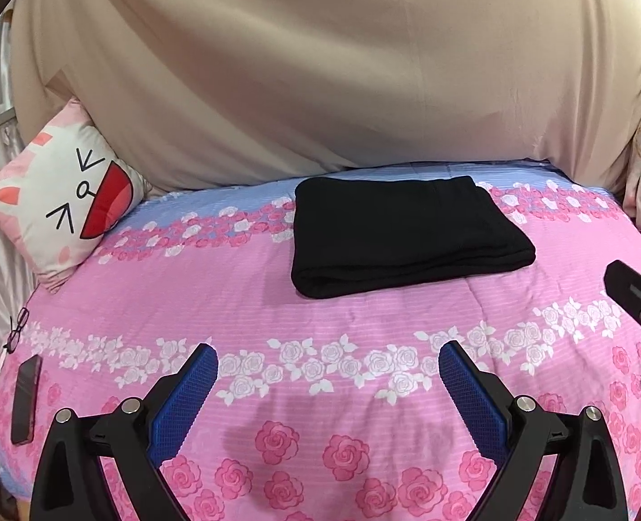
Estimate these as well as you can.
The z-distance from the camera to the folded black pants @ <404, 232> is 302 mm.
The depth of the spot at <205, 354> is 101 mm.
Measured from the camera, the spot at <522, 200> is 408 mm away.
The estimated distance from the spot at <391, 183> to the folded black pants @ <404, 232> is 122 mm.
The spot at <221, 293> sits 335 mm from the camera.
The estimated depth of the spot at <391, 183> from the camera is 392 mm.
Looking through the camera, the spot at <398, 334> is about 257 mm away.
